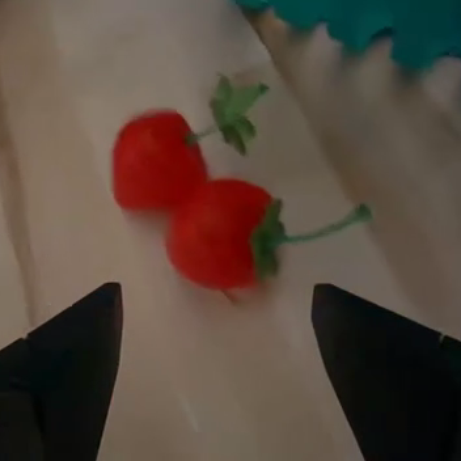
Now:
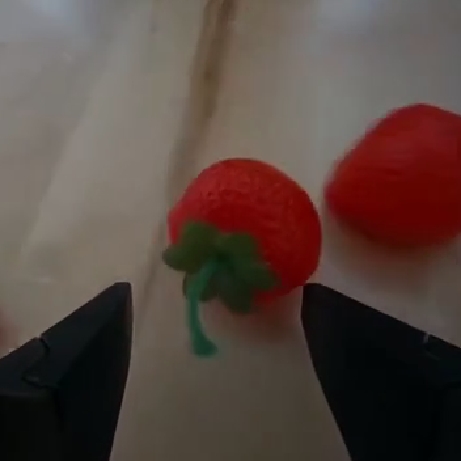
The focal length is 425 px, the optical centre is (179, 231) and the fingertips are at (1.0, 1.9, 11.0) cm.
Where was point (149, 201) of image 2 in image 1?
[7, 260]
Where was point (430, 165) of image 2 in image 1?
[153, 160]
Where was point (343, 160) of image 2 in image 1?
[111, 175]
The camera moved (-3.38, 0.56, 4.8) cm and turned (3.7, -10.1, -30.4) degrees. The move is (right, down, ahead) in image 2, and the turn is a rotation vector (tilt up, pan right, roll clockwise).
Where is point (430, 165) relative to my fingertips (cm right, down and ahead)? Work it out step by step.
Same point in image 1: (153, 160)
Lens distortion: small
Without the rotation = (153, 160) rotated by (-3.7, 10.1, 30.4) degrees = (257, 202)
Shift in x = 257 − 430 = -173 px
Pixels from centre = 257 − 179 = 78 px
Depth = (focal length × move right − pixels from centre × move ahead) / shift = (425 × (-3.38) − 78 × 4.8) / (-173) = (-1436.5 − 374.4) / (-173) = -1810.9 / (-173) = 10.5 cm
Right of the camera = (x − centre x) × depth / focal length = (430 − 179) × 10.5 / 425 = 6.2 cm
Down from the camera = (y − centre y) × depth / focal length = (165 − 231) × 10.5 / 425 = -1.6 cm
From the fingertips = (right, down, depth) − fingertips = (6.2, -1.6, 10.5) − (1.0, 1.9, 11.0) = (5.2, -3.5, -0.5) cm
Is that point where the fingertips would close? no
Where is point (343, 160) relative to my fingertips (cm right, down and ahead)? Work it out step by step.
Same point in image 1: (111, 175)
Lens distortion: small
Without the rotation = (111, 175) rotated by (-3.7, 10.1, 30.4) degrees = (213, 195)
Shift in x = 213 − 343 = -130 px
Pixels from centre = 213 − 179 = 34 px
Depth = (focal length × move right − pixels from centre × move ahead) / shift = (425 × (-3.38) − 34 × 4.8) / (-130) = (-1436.5 − 163.2) / (-130) = -1599.7 / (-130) = 12.3 cm
Right of the camera = (x − centre x) × depth / focal length = (343 − 179) × 12.3 / 425 = 4.7 cm
Down from the camera = (y − centre y) × depth / focal length = (160 − 231) × 12.3 / 425 = -2.1 cm
From the fingertips = (right, down, depth) − fingertips = (4.7, -2.1, 12.3) − (1.0, 1.9, 11.0) = (3.7, -4.0, 1.3) cm
Is that point where the fingertips would close? no
